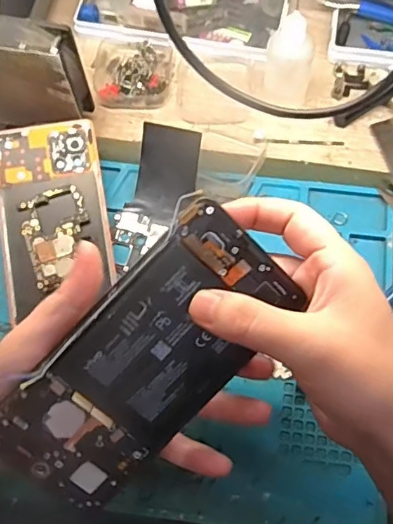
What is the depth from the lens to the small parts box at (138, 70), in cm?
42.0
